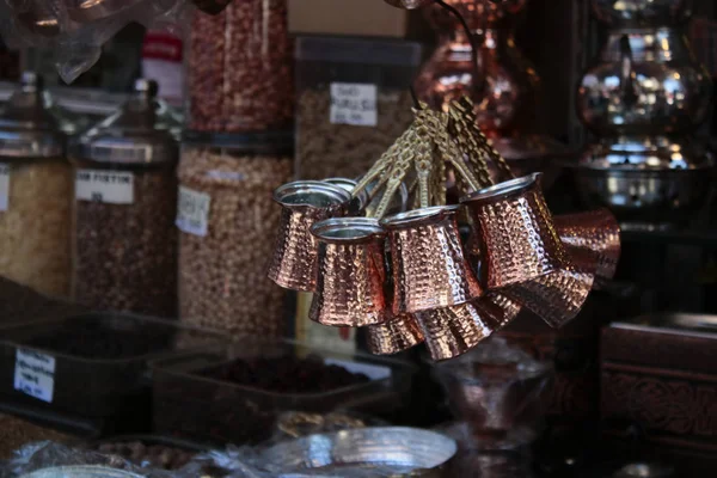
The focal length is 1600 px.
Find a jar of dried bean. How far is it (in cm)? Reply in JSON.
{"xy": [127, 209], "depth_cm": 184.8}
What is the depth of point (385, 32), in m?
1.642
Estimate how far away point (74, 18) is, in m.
1.258
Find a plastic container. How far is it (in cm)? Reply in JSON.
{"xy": [259, 406], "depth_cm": 151.4}
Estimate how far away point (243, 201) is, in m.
1.755
